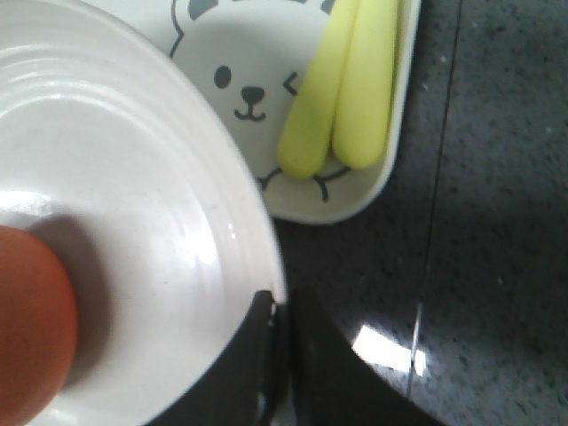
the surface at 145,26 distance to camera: 235 mm
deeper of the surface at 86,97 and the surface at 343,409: The surface at 86,97
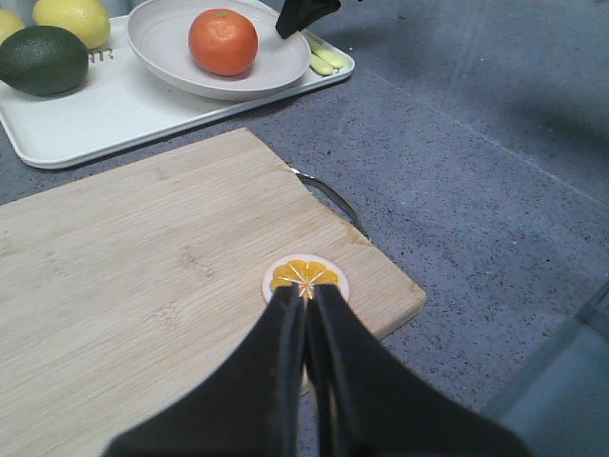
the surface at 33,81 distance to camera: 457 mm
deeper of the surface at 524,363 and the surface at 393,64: The surface at 393,64
